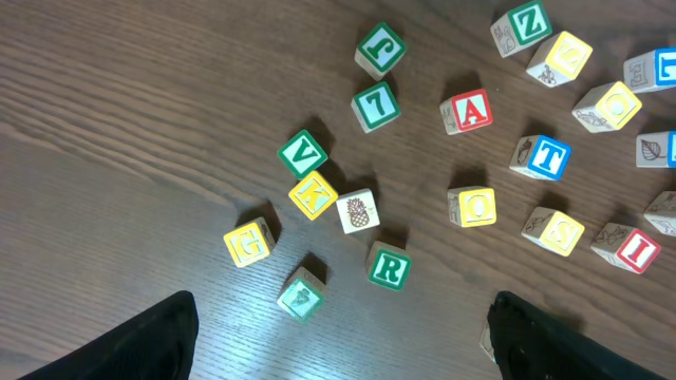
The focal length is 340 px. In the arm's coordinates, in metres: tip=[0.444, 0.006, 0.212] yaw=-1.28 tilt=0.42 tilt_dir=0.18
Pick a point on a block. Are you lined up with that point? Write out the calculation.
Block: pixel (313, 195)
Where the gripper would land: (326, 219)
Offset right in the picture ≈ -0.012 m
Offset up in the picture ≈ 0.023 m
Picture right, in the arm's axes = (cos(yaw), sin(yaw)) = (cos(-1.28), sin(-1.28)) = (0.287, -0.958)
Picture up, in the arm's axes = (-sin(yaw), cos(yaw)) = (0.958, 0.287)
Move = offset right · picture right + offset up · picture up = -0.012 · (0.287, -0.958) + 0.023 · (0.958, 0.287) = (0.019, 0.018) m
Target = tip + move = (0.444, 0.006) + (0.019, 0.018) = (0.463, 0.024) m
Distance to move = √(0.019² + 0.018²) = 0.026 m
Lined up (within 0.02 m)? 0.026 ≥ 0.02, so no
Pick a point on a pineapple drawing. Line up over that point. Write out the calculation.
Pineapple drawing: pixel (355, 205)
Where the gripper would land: (326, 219)
Offset right in the picture ≈ 0.022 m
Offset up in the picture ≈ 0.015 m
Picture right, in the arm's axes = (cos(yaw), sin(yaw)) = (cos(-1.28), sin(-1.28)) = (0.287, -0.958)
Picture up, in the arm's axes = (-sin(yaw), cos(yaw)) = (0.958, 0.287)
Move = offset right · picture right + offset up · picture up = 0.022 · (0.287, -0.958) + 0.015 · (0.958, 0.287) = (0.021, -0.017) m
Target = tip + move = (0.444, 0.006) + (0.021, -0.017) = (0.465, -0.011) m
Distance to move = √(0.021² + (-0.017)²) = 0.027 m
Lined up before moving (within 0.02 m)? 0.027 ≥ 0.02, so no
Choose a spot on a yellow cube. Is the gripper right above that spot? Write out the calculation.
Yellow cube: pixel (472, 211)
Where the gripper would land: (326, 219)
Offset right in the picture ≈ 0.120 m
Offset up in the picture ≈ 0.011 m
Picture right, in the arm's axes = (cos(yaw), sin(yaw)) = (cos(-1.28), sin(-1.28)) = (0.287, -0.958)
Picture up, in the arm's axes = (-sin(yaw), cos(yaw)) = (0.958, 0.287)
Move = offset right · picture right + offset up · picture up = 0.120 · (0.287, -0.958) + 0.011 · (0.958, 0.287) = (0.045, -0.112) m
Target = tip + move = (0.444, 0.006) + (0.045, -0.112) = (0.489, -0.106) m
Distance to move = √(0.045² + (-0.112)²) = 0.121 m
Lined up (within 0.02 m)? 0.121 ≥ 0.02, so no
